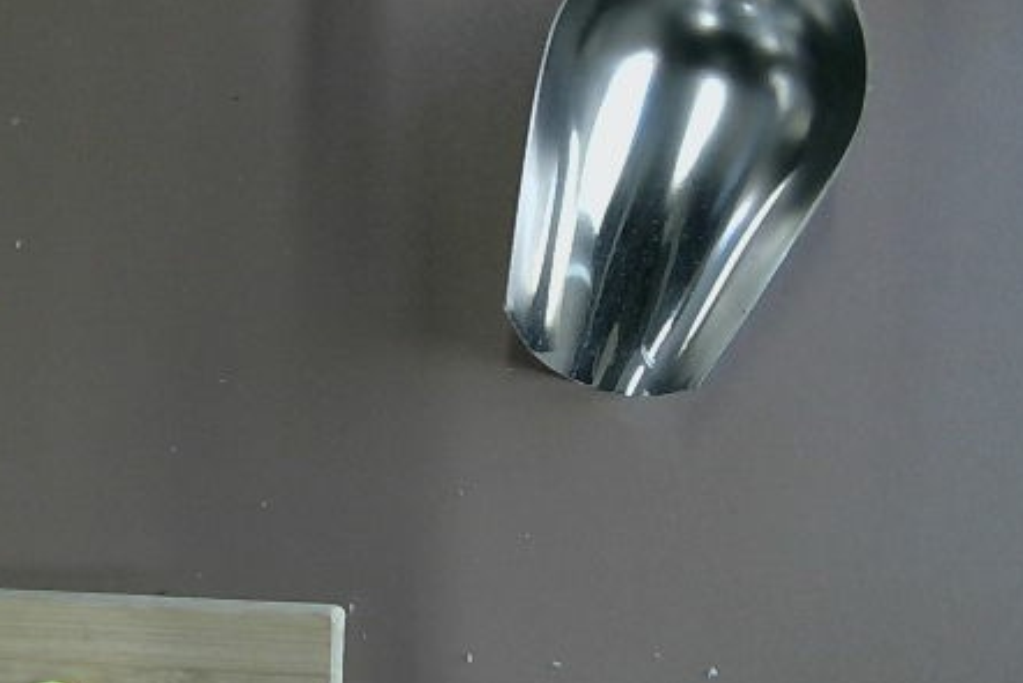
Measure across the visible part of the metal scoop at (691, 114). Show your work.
Actual span ~ 9.5 cm
Endpoints: (540, 83), (846, 147)
Apparent span = sqrt((846 - 540)**2 + (147 - 83)**2) = 313 px
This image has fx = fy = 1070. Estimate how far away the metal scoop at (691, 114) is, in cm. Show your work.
Depth = focal length * actual span / apparent span = 1070 * 9.5 / 313 = 32.5 cm
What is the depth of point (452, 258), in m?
0.36
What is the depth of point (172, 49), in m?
0.37
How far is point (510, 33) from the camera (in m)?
0.36
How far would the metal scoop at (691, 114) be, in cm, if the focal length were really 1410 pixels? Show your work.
Depth = focal length * actual span / apparent span = 1410 * 9.5 / 313 = 42.8 cm
